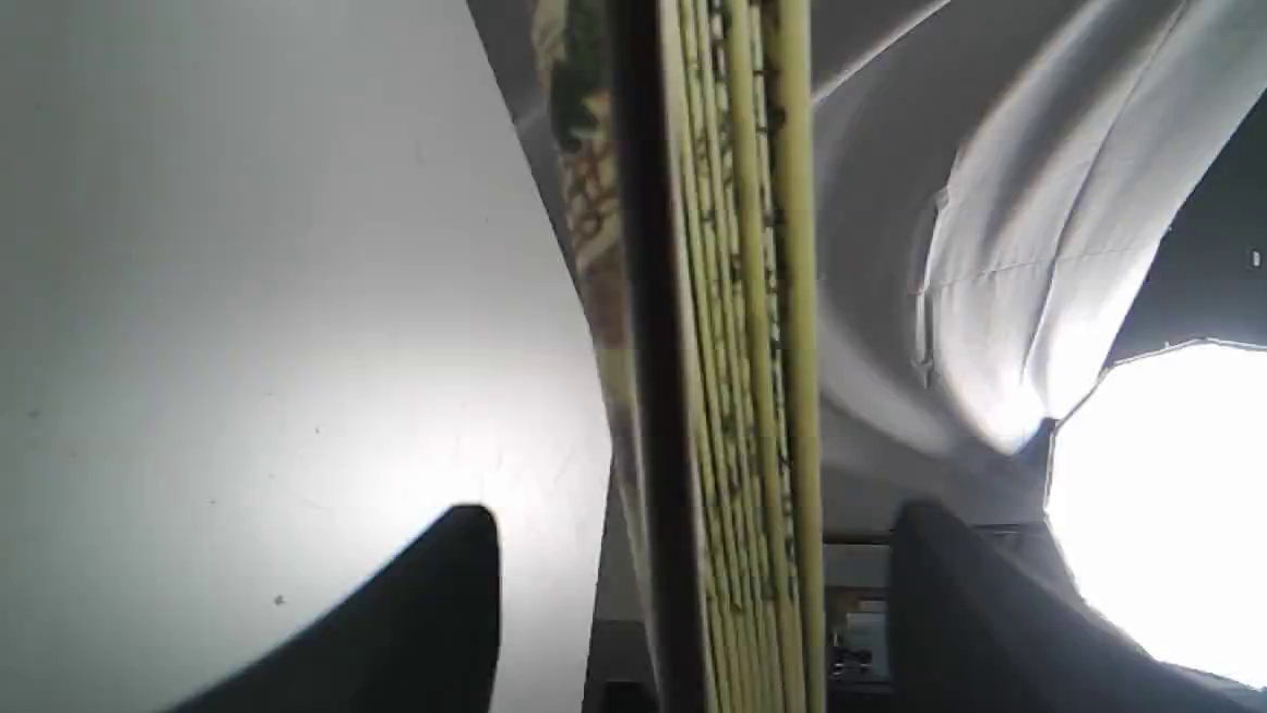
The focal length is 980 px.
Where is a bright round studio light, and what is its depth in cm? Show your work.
Pixel: (1223, 484)
Edges: (1221, 343), (1221, 676)
Apparent size = 676 - 343 = 333 px
Physical size ≈ 94.3 cm
Distance = focal length * physical size / apparent size = 980 * 94.3 / 333 = 277.5 cm
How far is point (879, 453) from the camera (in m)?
2.846
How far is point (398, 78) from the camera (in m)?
0.411
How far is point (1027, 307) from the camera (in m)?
2.179
